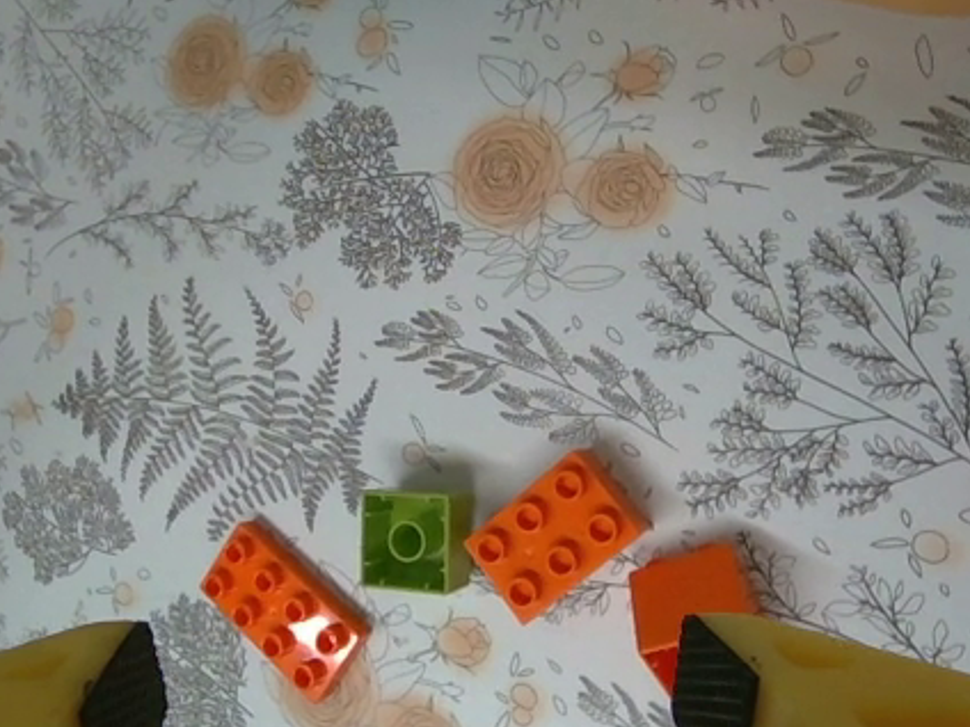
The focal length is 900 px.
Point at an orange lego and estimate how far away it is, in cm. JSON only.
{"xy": [561, 533], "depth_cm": 27.1}
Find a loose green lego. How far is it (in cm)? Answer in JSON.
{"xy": [419, 538], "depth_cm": 29.5}
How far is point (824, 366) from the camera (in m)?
0.26
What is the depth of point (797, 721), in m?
0.07
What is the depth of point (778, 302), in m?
0.27
